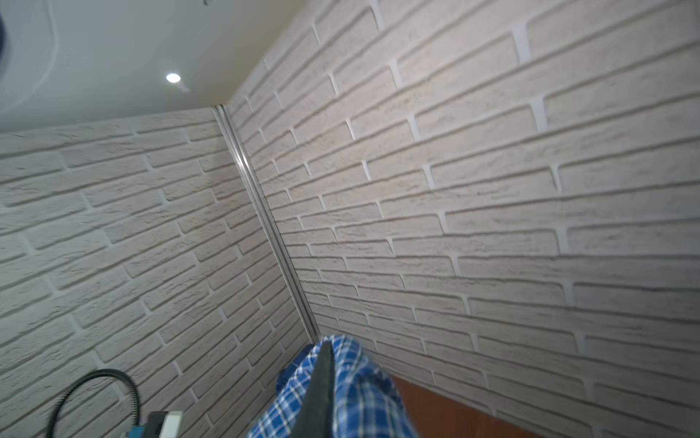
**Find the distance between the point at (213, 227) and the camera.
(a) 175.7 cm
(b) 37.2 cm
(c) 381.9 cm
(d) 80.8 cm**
d

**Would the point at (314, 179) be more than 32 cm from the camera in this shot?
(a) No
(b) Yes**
b

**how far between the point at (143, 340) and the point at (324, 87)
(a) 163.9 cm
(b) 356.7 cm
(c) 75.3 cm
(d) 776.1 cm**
c

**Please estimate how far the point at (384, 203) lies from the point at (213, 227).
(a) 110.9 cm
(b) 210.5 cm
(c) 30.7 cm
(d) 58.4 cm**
d

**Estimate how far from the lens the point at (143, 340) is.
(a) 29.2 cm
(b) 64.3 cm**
b

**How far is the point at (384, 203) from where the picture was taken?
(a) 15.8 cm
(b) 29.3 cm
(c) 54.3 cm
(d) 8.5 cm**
c

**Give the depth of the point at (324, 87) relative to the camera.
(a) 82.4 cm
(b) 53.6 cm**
b

